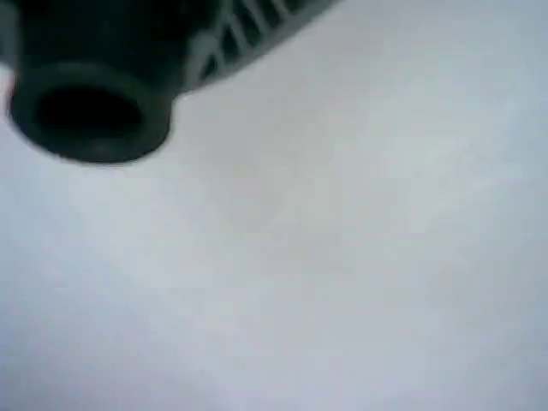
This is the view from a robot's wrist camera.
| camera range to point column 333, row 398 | 203 mm. |
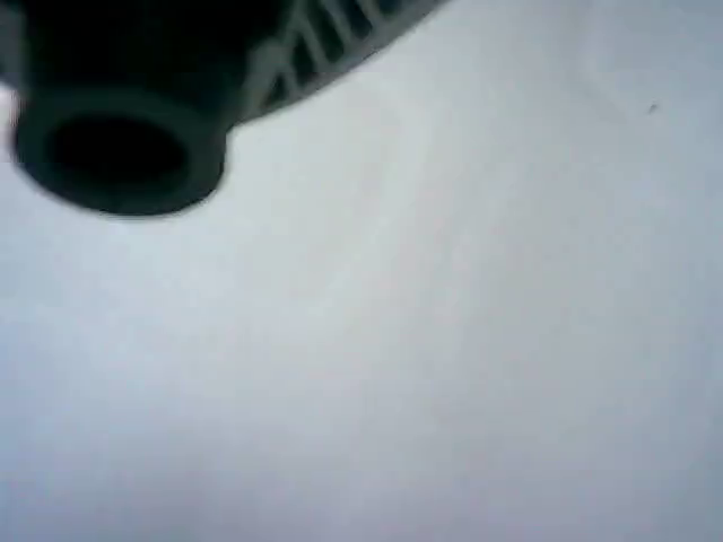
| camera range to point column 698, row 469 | 230 mm. |
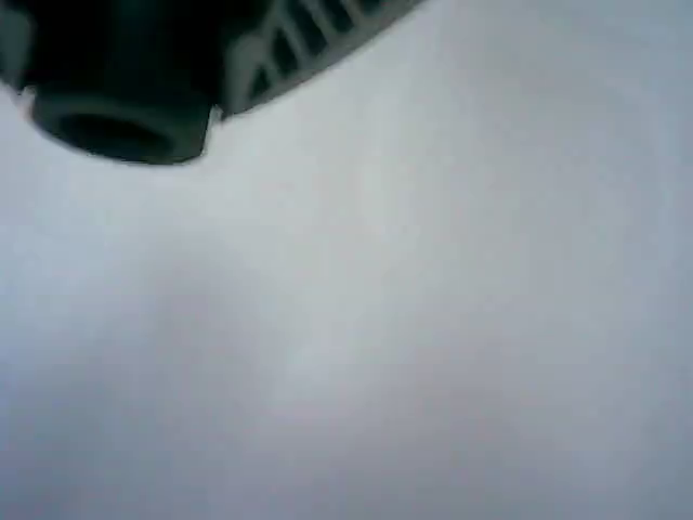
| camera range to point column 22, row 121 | 169 mm. |
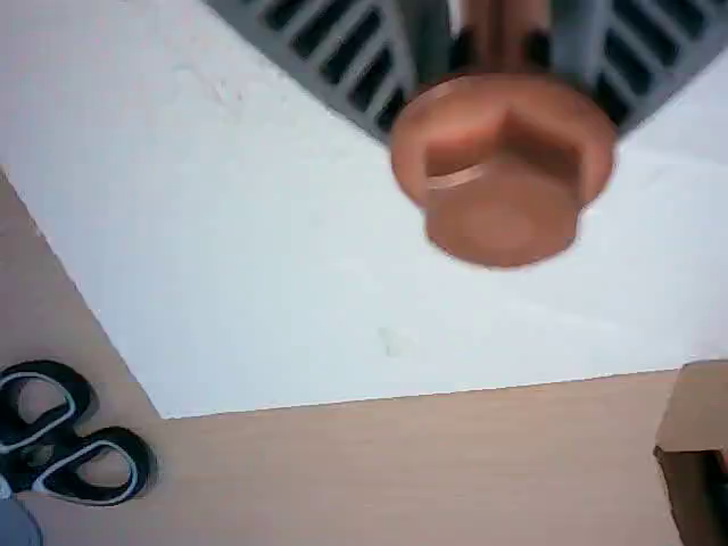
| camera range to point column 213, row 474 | 247 mm. |
